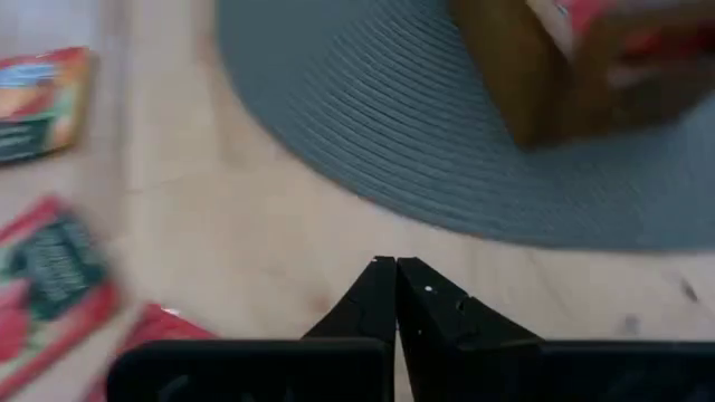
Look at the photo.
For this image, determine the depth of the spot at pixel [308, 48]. 7.7 inches
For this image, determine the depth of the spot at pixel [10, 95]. 7.5 inches
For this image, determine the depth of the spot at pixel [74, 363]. 5.0 inches
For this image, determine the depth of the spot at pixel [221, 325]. 5.1 inches
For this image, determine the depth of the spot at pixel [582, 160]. 5.9 inches
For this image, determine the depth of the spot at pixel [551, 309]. 4.9 inches
